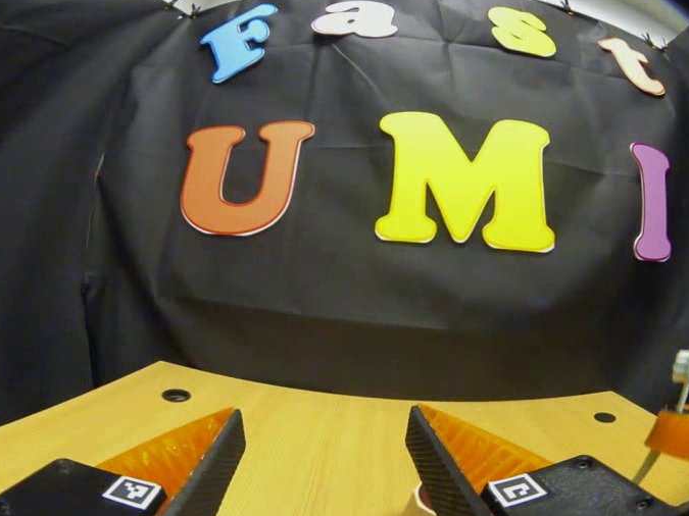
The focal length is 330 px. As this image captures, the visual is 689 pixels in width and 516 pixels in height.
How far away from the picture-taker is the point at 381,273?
1.816 ft

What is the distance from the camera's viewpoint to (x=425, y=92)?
1.873 feet

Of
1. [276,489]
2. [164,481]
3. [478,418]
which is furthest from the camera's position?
[478,418]

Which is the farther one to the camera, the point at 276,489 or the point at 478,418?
the point at 478,418

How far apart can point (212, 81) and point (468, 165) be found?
0.616 metres

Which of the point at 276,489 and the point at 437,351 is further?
the point at 437,351

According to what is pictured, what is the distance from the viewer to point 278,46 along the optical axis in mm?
621

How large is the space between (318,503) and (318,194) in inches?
20.91

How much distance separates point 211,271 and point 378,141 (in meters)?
0.417

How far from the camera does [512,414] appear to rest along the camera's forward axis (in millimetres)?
445

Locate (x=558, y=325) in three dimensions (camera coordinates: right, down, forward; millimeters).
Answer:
(408, 136, 510)

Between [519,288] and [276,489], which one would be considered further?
[519,288]

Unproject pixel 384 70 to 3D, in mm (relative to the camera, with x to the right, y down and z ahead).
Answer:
(89, -456, 589)

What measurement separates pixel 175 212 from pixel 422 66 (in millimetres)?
624

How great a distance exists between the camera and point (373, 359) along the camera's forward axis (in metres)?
0.545

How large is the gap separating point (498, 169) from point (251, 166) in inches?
18.42

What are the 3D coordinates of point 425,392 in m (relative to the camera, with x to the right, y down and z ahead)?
(0.150, 0.274, 0.535)

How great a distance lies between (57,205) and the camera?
48.6 cm

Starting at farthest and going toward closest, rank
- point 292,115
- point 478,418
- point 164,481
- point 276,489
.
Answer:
point 292,115 > point 478,418 > point 276,489 > point 164,481

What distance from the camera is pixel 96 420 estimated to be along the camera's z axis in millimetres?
292

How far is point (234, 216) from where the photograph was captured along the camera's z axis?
588mm

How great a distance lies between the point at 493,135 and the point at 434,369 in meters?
0.511

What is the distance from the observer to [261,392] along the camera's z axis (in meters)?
0.511
